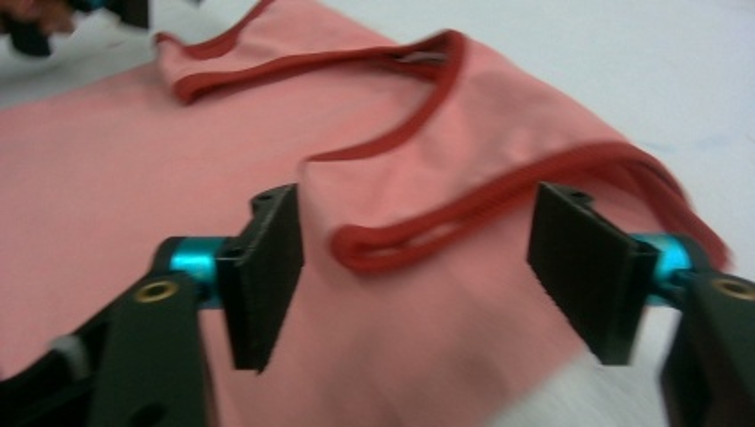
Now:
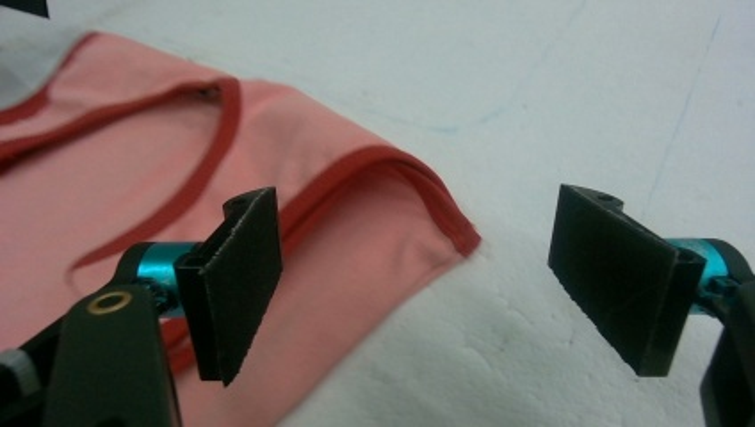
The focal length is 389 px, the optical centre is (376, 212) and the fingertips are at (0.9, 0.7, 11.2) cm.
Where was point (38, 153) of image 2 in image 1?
[223, 91]
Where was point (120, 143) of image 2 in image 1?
[305, 94]
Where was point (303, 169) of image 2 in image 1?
[536, 141]
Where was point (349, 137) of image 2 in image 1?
[595, 126]
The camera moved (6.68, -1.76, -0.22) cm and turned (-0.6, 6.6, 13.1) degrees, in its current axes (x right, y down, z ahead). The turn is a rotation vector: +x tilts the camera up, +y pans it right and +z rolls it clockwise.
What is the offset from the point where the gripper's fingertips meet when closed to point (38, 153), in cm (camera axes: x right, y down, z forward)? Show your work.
Same point in image 1: (223, 91)
Lens distortion: small
Corrected for the turn = (223, 91) rotated by (0.6, -6.6, -13.1) degrees = (142, 125)
Parallax in x = 142 - 38 = 104 px
Pixels from centre = 142 - 376 = -234 px
Depth = (focal length * move right - pixels from centre * move ahead) / parallax = (389 * 6.68 - (-234) * (-0.22)) / 104 = (2598.52 - 51.48) / 104 = 2547.04 / 104 = 24.5 cm
Right of the camera: about -21.6 cm
Down from the camera: about -3.8 cm
From the fingertips = (right, down, depth) - fingertips = (-21.6, -3.8, 24.5) - (0.9, 0.7, 11.2) = (-22.5, -4.5, 13.3) cm
Would closing now pinch that exact spot? no
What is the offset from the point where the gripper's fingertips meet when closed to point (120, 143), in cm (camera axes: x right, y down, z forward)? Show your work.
Same point in image 1: (305, 94)
Lens distortion: small
Corrected for the turn = (305, 94) rotated by (0.6, -6.6, -13.1) degrees = (231, 111)
Parallax in x = 231 - 120 = 111 px
Pixels from centre = 231 - 376 = -145 px
Depth = (focal length * move right - pixels from centre * move ahead) / parallax = (389 * 6.68 - (-145) * (-0.22)) / 111 = (2598.52 - 31.9) / 111 = 2566.62 / 111 = 23.1 cm
Right of the camera: about -15.4 cm
Down from the camera: about -4.2 cm
From the fingertips = (right, down, depth) - fingertips = (-15.4, -4.2, 23.1) - (0.9, 0.7, 11.2) = (-16.3, -4.9, 11.9) cm
Would closing now pinch that exact spot? no
